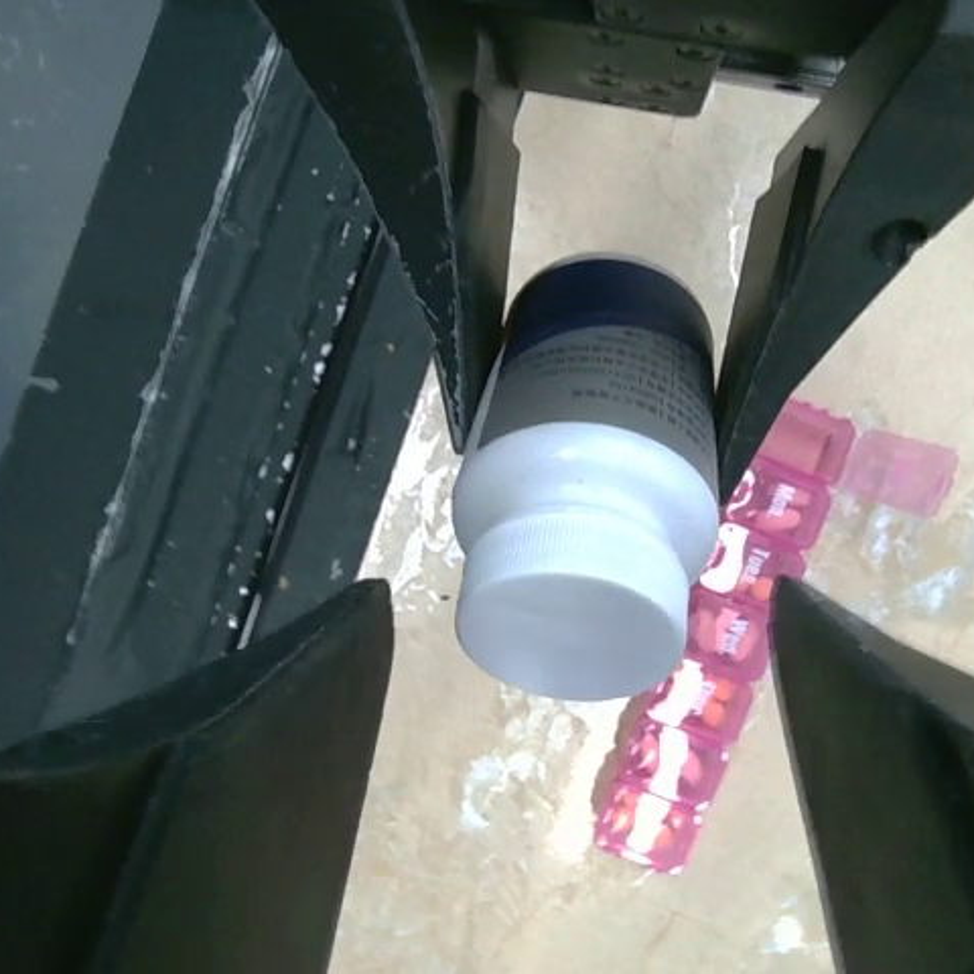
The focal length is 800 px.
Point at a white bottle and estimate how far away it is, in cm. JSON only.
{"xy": [585, 496], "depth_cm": 13.0}
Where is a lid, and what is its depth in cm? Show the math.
Location: (573, 603)
Opposite edges: (458, 594), (687, 613)
Span in the image = √((687 - 458)² + (613 - 594)²) = 230 px
Real span ≈ 3.7 cm
Depth = focal length · real span / span in the image = 800 · 3.7 / 230 = 12.9 cm
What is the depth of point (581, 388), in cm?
14.0
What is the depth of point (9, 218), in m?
0.322
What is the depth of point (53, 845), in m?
0.051
